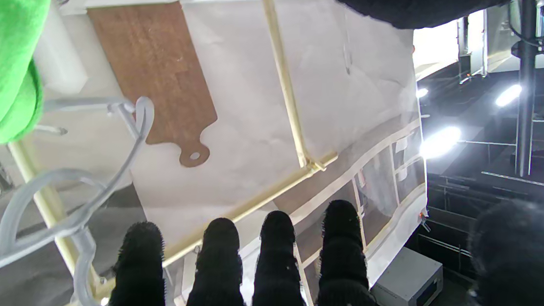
**Question:** The spot at (485, 128) or the bar at pixel (243, 210), farther from camera? If it isn't there, say N/A.
**Answer:** the spot at (485, 128)

**Question:** Are the camera and the spot at (509, 115) separated by more than 900 cm? True or false?
**Answer:** false

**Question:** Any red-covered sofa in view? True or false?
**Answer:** false

**Question:** Guess how far the spot at (49, 201) is from the lens. Give it in cm.
**Answer:** ~22.4 cm

